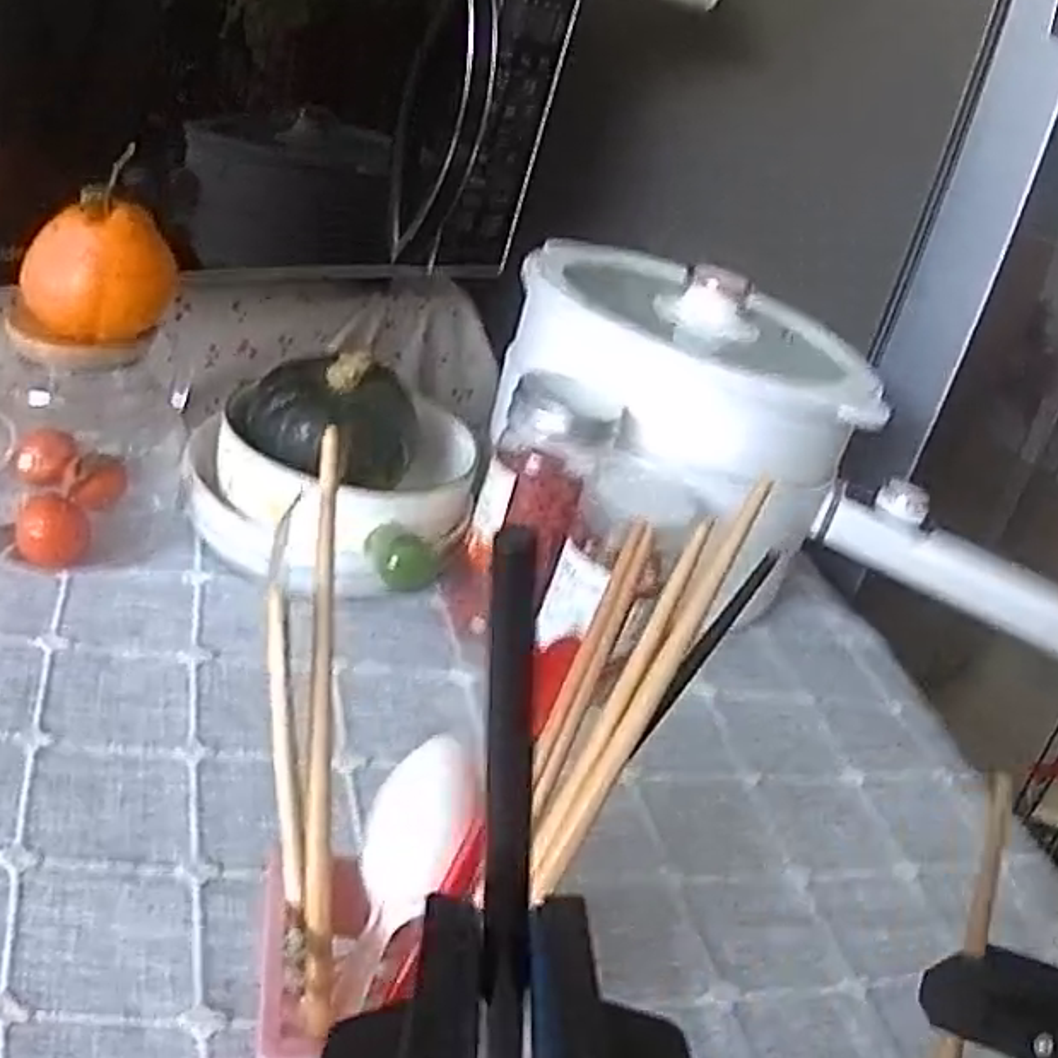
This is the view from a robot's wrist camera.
I'm wondering whether the squash near (352, 393) is less wide than 6 centimeters. Reply YES or NO. NO
What's the camera's distance to the light wooden chopstick near (570, 710) in centimeters? 29.9 centimeters
How far off is the squash near (352, 393) from whoever took this picture in centimeters? 56.2 centimeters
